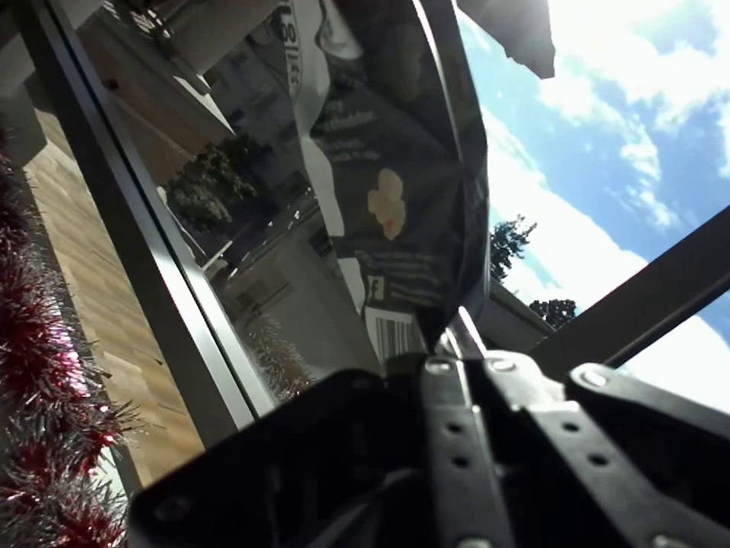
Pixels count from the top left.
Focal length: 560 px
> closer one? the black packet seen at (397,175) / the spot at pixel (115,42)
the black packet seen at (397,175)
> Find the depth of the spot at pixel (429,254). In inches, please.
5.9 in
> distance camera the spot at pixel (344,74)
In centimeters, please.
14.3 cm
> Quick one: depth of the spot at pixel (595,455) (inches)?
3.6 in
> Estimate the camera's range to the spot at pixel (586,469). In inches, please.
3.5 in
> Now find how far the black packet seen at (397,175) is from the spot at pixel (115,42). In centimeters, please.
393.9 cm
